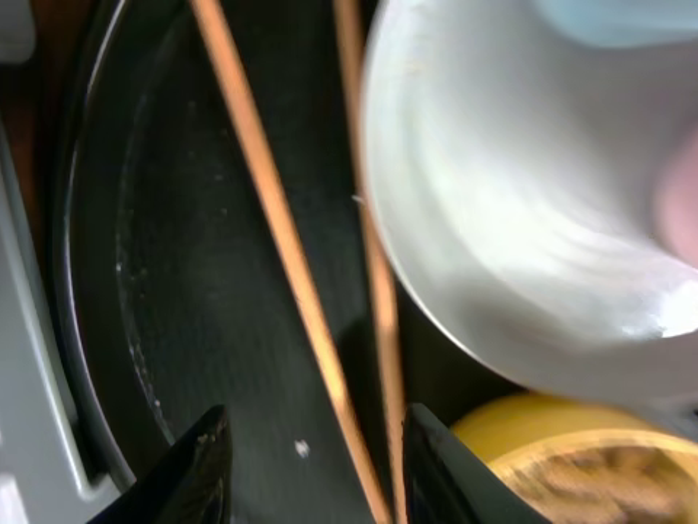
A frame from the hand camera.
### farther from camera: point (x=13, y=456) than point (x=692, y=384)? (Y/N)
N

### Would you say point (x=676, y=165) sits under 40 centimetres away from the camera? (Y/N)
Y

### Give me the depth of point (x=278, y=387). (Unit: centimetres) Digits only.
19

